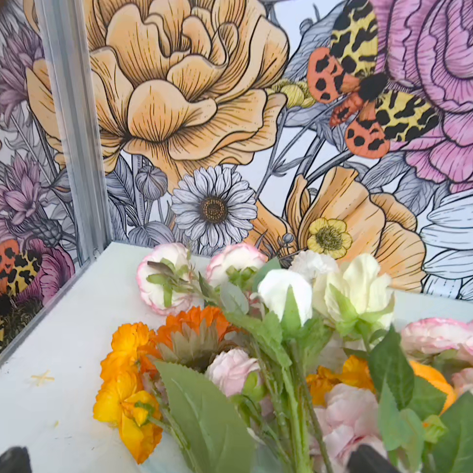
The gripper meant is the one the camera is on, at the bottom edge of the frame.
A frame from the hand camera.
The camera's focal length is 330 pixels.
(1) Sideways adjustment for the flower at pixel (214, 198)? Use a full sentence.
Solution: The left-right offset of the flower at pixel (214, 198) with respect to the end effector is 4.0 cm right.
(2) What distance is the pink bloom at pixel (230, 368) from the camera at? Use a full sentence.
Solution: The camera is separated from the pink bloom at pixel (230, 368) by 26.0 cm.
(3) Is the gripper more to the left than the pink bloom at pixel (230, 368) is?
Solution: Yes.
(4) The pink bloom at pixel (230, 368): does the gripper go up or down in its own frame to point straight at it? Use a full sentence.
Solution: In the gripper frame, pointing straight at the pink bloom at pixel (230, 368) requires the gripper to move down.
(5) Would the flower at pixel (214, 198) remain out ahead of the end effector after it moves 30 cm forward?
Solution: Yes.
